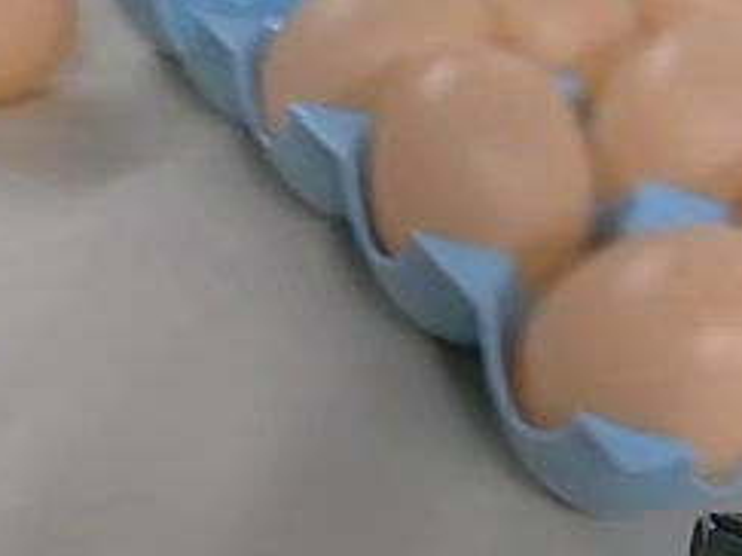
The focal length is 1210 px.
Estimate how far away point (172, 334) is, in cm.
23.8
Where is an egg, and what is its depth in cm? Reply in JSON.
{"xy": [691, 331], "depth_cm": 17.4}
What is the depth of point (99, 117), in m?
0.296
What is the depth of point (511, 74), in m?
0.211
